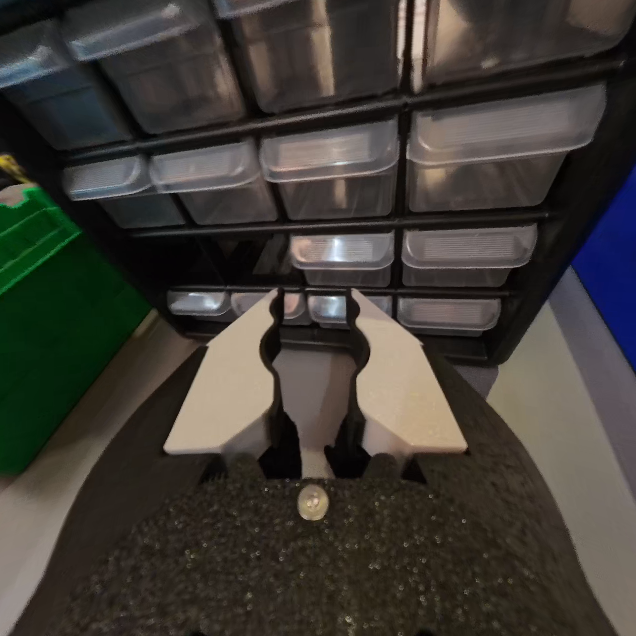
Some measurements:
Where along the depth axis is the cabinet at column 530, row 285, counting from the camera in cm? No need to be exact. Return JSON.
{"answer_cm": 13}
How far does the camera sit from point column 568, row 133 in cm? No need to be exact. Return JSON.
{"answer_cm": 8}
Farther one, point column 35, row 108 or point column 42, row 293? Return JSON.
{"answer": "point column 42, row 293"}
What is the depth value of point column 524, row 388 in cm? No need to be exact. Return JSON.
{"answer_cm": 18}
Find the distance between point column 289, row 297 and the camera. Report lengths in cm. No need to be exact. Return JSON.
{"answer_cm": 19}
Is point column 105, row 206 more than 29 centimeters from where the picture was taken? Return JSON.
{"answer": false}
